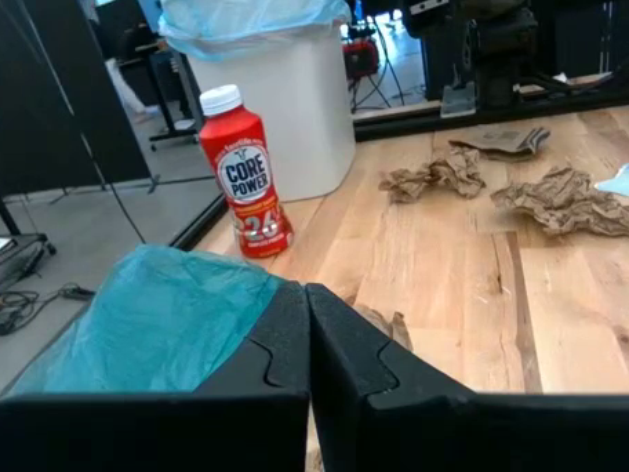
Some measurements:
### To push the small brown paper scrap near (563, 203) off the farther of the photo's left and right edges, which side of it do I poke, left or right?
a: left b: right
b

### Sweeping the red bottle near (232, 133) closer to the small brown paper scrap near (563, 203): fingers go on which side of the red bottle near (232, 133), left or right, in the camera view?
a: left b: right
a

